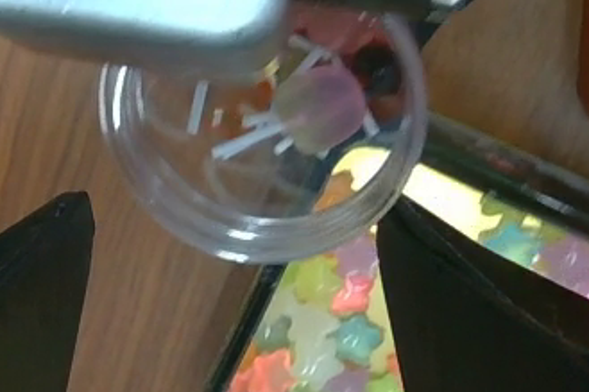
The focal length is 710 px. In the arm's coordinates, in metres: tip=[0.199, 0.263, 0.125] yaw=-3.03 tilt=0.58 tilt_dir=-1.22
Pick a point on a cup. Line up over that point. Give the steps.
Cup: pixel (258, 151)
Going straight down, the gripper lands at: (229, 206)
Error right in the image ≈ 0.002 m
Error up in the image ≈ -0.001 m
Image right, in the arm's axes = (cos(yaw), sin(yaw)) = (cos(-3.03), sin(-3.03)) = (-0.994, -0.111)
Image up, in the arm's axes = (-sin(yaw), cos(yaw)) = (0.111, -0.994)
Move = error right · image right + error up · image up = 0.002 · (-0.994, -0.111) + (-0.001) · (0.111, -0.994) = (-0.002, 0.001) m
Goal = tip + move = (0.199, 0.263) + (-0.002, 0.001) = (0.197, 0.264) m
Distance to move = √((-0.002)² + 0.001²) = 0.002 m
Lined up to begin with (within 0.02 m)? 0.002 < 0.02, so yes
